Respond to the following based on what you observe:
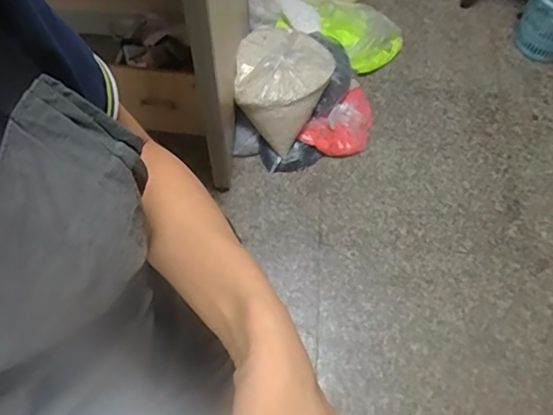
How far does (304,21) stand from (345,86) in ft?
0.802

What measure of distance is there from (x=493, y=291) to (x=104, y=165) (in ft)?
4.155

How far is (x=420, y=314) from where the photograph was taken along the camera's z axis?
131.1cm

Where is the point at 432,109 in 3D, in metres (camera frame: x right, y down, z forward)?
(0.469, -0.295, 1.574)

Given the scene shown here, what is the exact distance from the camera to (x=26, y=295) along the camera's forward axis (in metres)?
0.243

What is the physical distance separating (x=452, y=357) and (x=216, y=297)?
3.562ft

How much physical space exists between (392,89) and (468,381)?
2.867 feet

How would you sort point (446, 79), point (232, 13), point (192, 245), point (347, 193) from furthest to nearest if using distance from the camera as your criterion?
point (446, 79) > point (347, 193) > point (232, 13) > point (192, 245)

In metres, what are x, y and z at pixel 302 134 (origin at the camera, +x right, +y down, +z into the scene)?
(0.073, -0.205, 1.462)

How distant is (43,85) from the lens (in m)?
0.258

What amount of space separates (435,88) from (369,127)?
268 millimetres

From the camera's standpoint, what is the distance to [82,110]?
0.903ft

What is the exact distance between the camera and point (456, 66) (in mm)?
1639

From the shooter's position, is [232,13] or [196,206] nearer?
[196,206]

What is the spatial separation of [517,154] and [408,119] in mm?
326

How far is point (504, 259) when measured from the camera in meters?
1.378

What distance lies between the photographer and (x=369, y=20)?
1.592m

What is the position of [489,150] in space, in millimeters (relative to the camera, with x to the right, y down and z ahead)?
(612, -164, 1506)

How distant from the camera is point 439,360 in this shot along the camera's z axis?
4.142ft

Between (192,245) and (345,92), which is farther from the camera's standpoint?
(345,92)

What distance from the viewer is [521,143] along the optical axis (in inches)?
59.76

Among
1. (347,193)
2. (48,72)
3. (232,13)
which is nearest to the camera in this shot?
(48,72)
